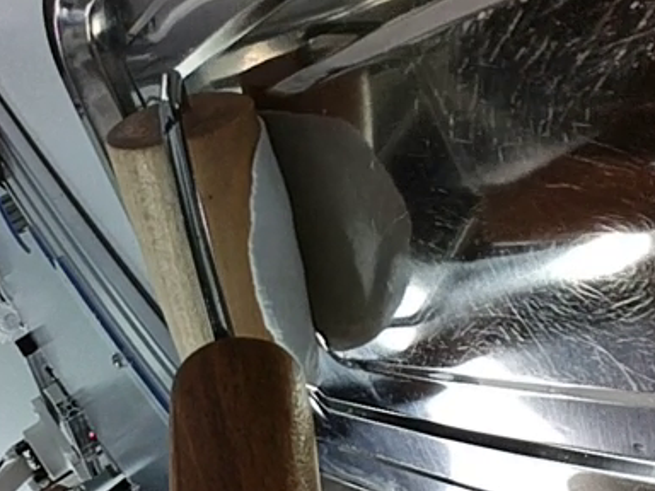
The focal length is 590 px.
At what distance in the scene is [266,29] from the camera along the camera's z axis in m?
0.133

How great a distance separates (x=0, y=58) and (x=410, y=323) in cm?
29.8

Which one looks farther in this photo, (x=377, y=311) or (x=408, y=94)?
(x=377, y=311)

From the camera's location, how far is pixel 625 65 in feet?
0.262

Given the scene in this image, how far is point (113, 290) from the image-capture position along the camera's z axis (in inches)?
12.49

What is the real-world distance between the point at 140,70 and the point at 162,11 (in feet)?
0.100

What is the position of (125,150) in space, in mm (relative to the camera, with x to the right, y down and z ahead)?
(-50, -24, 140)

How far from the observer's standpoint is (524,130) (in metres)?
0.099

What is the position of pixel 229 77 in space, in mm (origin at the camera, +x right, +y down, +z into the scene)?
(-26, -45, 152)

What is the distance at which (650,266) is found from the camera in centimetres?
9.2

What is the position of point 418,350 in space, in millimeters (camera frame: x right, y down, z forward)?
(24, 27, 151)

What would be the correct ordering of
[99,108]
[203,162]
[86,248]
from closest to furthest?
1. [203,162]
2. [99,108]
3. [86,248]

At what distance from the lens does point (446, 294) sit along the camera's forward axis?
13.4 centimetres

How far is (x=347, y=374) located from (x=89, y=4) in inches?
6.19

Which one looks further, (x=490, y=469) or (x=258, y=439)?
(x=490, y=469)

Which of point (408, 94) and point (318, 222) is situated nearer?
point (408, 94)

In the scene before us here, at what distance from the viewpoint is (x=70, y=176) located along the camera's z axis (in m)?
0.301

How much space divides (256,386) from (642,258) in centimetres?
7.3

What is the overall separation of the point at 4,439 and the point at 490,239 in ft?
7.407

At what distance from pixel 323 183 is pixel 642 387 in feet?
0.291

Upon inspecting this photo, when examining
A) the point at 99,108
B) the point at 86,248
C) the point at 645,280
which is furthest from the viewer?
the point at 86,248

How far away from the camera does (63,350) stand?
0.583 m

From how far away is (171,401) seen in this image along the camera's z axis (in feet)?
0.368
